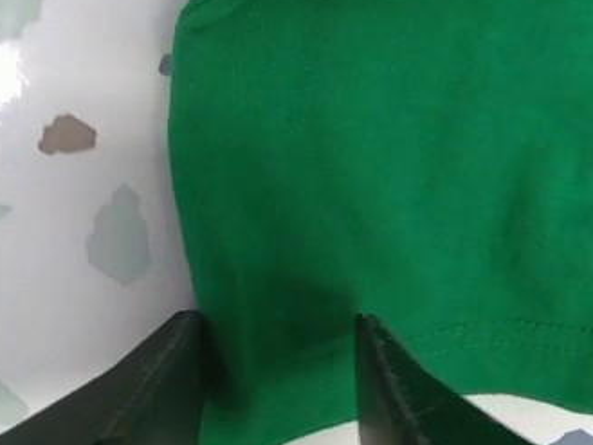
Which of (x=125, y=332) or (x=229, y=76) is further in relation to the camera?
(x=125, y=332)

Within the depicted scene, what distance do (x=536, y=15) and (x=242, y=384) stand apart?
95 mm

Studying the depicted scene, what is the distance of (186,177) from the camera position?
0.133 m

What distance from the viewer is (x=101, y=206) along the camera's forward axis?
135mm

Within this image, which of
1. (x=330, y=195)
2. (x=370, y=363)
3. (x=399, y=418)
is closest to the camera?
(x=399, y=418)

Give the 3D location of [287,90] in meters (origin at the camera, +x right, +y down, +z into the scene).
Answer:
(-0.002, -0.024, 0.130)

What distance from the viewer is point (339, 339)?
0.154m

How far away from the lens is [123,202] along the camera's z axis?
13.6 cm

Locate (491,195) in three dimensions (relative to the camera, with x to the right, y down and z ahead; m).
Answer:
(0.042, -0.006, 0.150)

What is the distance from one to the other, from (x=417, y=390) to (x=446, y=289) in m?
0.061

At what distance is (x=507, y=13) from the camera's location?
5.15 inches

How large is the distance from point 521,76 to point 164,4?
0.228 ft

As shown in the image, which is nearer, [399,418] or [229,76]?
[399,418]

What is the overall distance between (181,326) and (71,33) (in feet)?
0.182

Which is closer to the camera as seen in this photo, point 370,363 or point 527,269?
point 370,363

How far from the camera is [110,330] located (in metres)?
0.148

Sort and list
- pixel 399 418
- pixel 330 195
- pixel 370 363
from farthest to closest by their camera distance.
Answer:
1. pixel 330 195
2. pixel 370 363
3. pixel 399 418

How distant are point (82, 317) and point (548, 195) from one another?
0.103 metres

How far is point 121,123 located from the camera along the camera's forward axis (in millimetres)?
129

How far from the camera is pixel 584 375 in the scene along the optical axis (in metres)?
0.174

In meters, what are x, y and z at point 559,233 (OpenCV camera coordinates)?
(0.059, 0.002, 0.156)

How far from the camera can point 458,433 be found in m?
0.084

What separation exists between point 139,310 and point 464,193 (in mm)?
72
